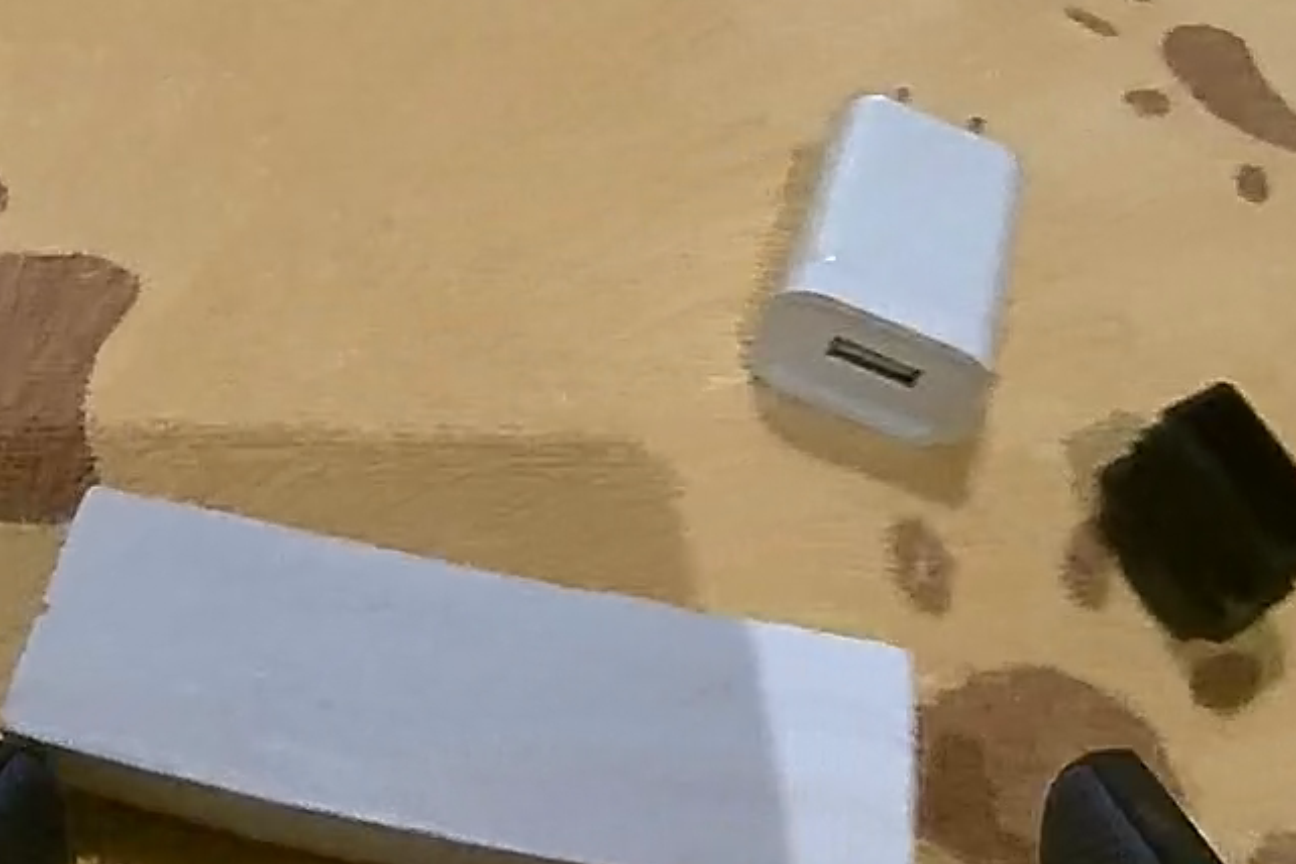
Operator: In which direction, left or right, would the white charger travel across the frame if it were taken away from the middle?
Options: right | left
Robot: right
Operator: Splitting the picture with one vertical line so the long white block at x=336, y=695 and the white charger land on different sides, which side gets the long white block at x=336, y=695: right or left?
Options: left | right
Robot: left
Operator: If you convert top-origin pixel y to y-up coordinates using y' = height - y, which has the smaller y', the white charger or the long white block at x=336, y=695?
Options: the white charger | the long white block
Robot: the long white block
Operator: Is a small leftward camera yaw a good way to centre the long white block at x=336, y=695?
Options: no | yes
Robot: yes
